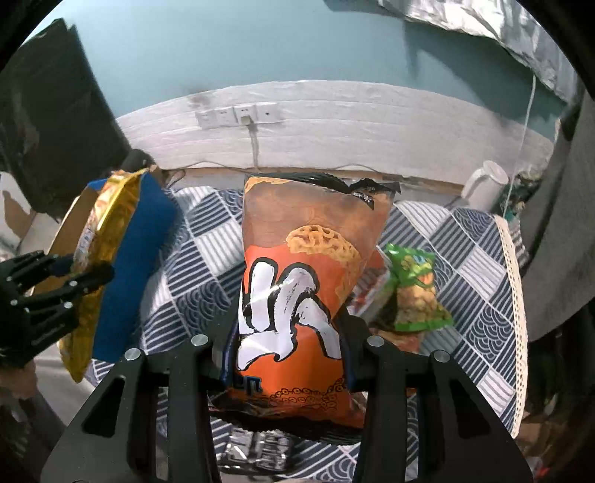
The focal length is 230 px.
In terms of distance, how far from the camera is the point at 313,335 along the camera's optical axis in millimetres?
81

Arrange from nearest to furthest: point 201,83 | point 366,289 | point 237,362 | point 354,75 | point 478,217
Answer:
1. point 237,362
2. point 366,289
3. point 478,217
4. point 354,75
5. point 201,83

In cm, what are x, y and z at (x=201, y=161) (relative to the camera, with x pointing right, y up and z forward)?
(-41.4, 37.9, 100.3)

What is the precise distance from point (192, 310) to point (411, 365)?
0.30 meters

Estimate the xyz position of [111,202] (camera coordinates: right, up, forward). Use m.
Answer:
(-0.152, 0.033, 0.154)

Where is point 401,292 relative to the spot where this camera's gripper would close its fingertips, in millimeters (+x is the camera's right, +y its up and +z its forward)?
(138, -26, 123)

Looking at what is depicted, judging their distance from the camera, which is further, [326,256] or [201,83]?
[201,83]

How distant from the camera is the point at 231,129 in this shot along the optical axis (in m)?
0.82

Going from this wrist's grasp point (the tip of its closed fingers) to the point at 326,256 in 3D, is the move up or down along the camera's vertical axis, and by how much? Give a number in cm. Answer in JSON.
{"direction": "up", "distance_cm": 3.0}

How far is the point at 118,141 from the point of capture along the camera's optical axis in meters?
0.87

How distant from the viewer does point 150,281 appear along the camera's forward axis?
0.33 m

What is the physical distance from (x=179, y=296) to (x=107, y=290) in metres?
0.11

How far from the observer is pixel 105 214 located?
15.1 centimetres

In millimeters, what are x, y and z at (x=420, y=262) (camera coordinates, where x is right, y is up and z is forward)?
(169, -27, 256)

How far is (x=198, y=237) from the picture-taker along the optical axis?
0.35 meters

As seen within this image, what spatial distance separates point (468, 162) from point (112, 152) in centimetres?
163.1

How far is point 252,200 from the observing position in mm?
124

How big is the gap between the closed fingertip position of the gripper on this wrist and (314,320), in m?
0.05

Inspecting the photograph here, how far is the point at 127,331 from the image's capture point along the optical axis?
0.914ft

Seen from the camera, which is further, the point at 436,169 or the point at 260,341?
the point at 436,169

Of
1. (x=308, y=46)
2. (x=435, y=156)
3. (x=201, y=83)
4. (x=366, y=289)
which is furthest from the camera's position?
(x=435, y=156)

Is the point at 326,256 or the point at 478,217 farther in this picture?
the point at 478,217

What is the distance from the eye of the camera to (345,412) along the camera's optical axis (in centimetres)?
7.1

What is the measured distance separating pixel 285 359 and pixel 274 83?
794 mm

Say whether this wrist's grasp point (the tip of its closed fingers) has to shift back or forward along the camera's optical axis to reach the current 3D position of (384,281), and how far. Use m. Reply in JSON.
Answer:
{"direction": "forward", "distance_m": 0.143}

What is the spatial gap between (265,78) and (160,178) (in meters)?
0.77

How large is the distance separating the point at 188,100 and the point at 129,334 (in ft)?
2.75
